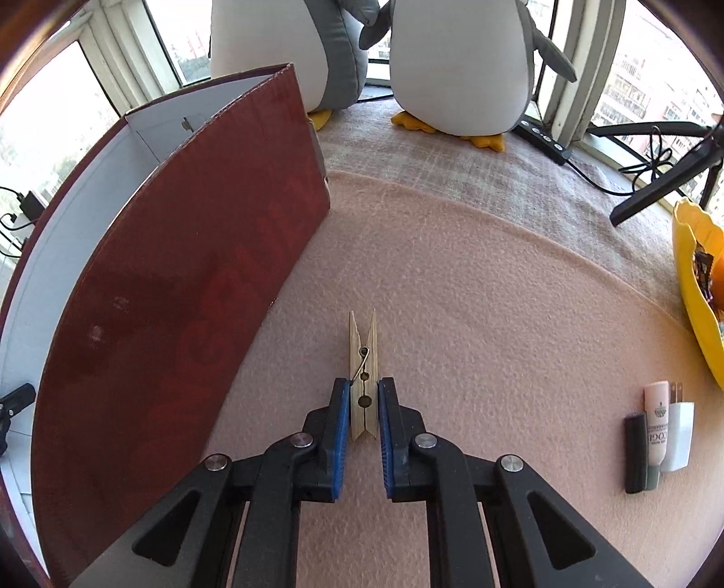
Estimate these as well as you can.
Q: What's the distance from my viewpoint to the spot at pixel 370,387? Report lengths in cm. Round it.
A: 12
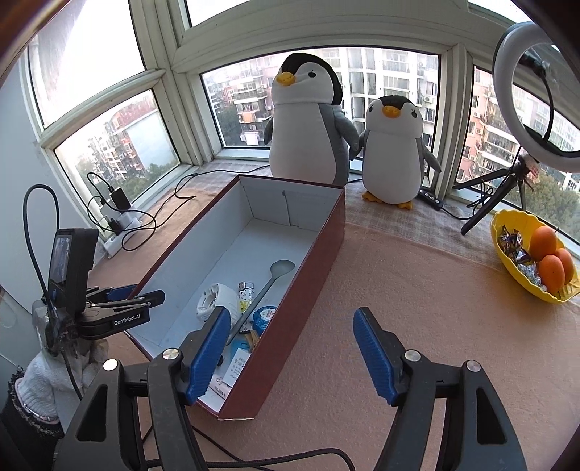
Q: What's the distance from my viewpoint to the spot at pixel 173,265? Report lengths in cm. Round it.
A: 29
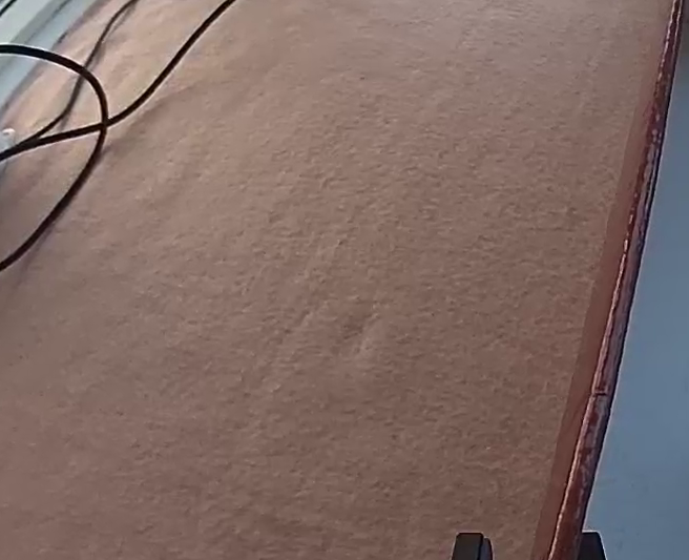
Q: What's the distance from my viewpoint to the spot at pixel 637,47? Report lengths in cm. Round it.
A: 24
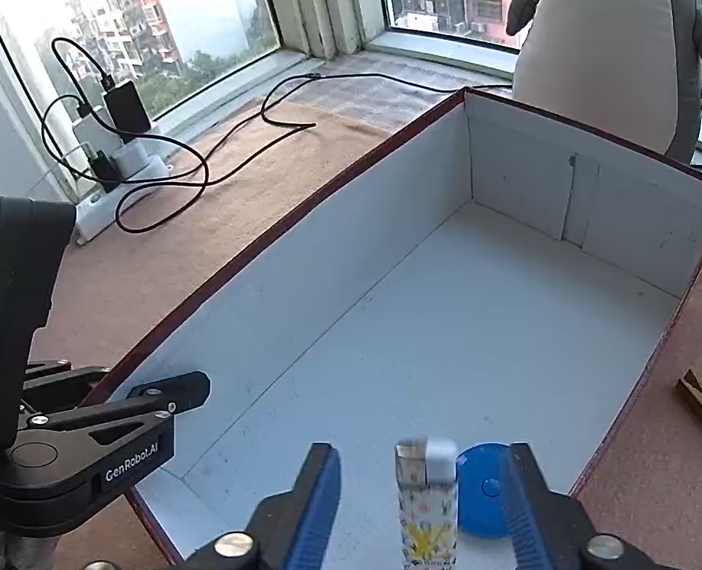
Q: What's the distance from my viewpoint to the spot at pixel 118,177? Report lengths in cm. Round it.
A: 47
